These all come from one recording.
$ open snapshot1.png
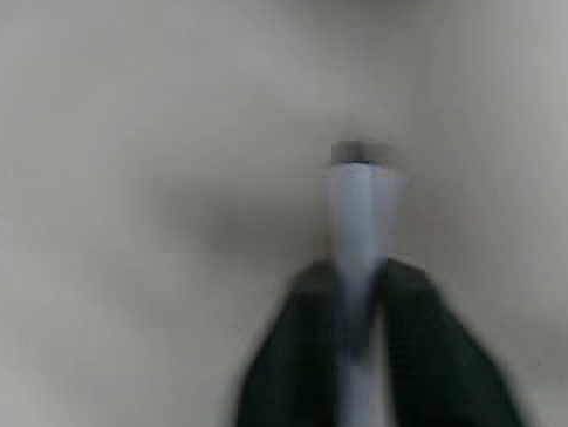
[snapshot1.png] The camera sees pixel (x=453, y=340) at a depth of 2.7in.
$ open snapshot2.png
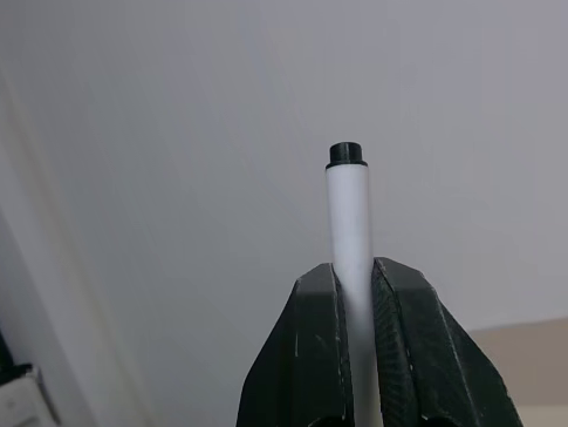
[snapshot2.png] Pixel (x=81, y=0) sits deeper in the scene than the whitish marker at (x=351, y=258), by 30.5in.
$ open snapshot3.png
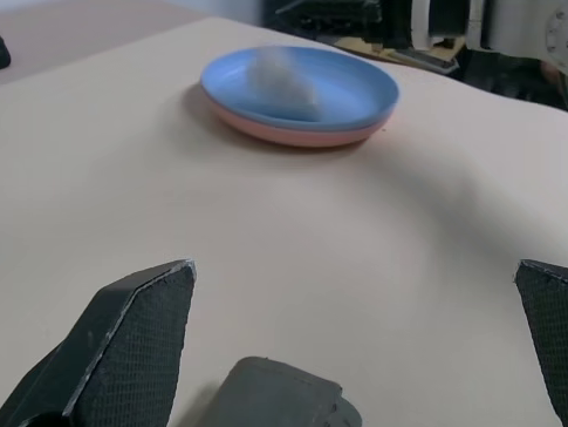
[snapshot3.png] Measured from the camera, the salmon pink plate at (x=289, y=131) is 15.5in away.
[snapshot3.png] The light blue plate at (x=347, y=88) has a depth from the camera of 20.0in.
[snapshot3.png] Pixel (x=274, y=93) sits 17.8in from the camera.
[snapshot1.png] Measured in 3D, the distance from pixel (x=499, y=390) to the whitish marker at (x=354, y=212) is 1.5in.
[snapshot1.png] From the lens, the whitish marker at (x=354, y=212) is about 3.4in away.
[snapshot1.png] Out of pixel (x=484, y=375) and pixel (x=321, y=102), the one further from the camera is pixel (x=321, y=102).
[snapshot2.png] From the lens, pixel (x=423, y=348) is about 2.5in away.
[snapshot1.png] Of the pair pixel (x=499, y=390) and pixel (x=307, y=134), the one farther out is pixel (x=307, y=134).
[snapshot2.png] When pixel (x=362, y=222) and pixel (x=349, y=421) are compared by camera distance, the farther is pixel (x=362, y=222).
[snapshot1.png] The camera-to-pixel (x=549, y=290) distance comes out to 3.6in.
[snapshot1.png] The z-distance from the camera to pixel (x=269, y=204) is 3.9in.
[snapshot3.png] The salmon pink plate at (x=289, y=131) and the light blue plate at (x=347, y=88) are 5.8in apart.
